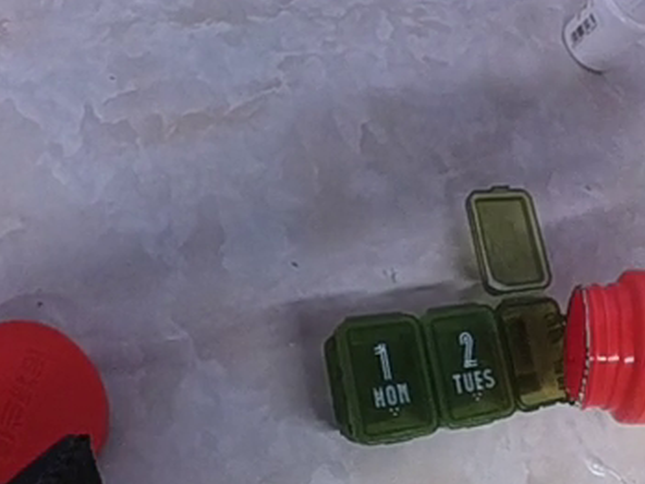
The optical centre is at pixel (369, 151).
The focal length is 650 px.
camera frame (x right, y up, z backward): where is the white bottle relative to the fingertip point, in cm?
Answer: 12.4, 12.2, -19.4
